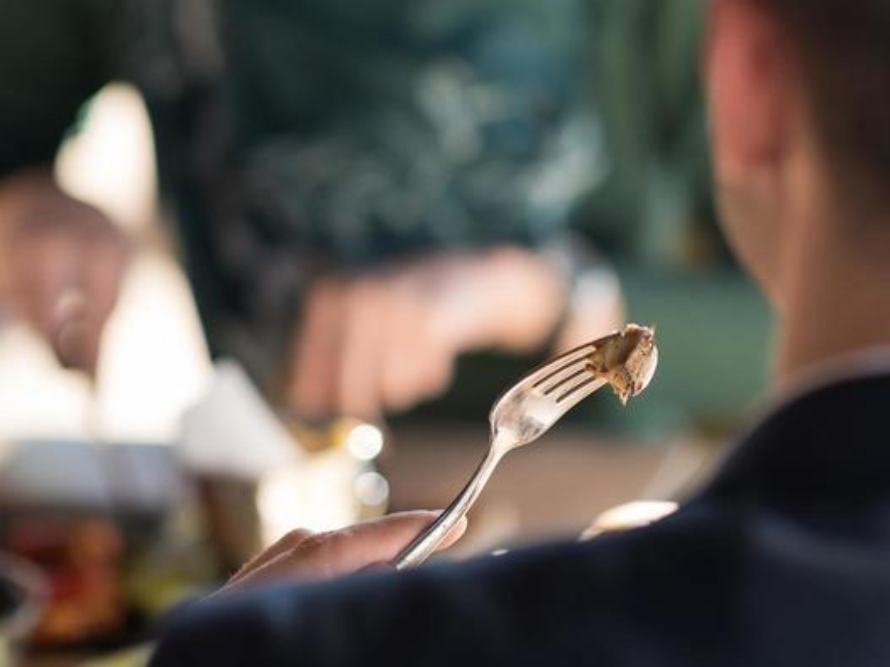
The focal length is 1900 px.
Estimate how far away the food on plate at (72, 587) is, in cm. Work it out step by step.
Edge pixels: (63, 513), (63, 649)
Actual size ~ 8.4 cm
Size in the image = 649 - 513 = 136 px
Distance = focal length * actual size / size in the image = 1900 * 8.4 / 136 = 117.4 cm
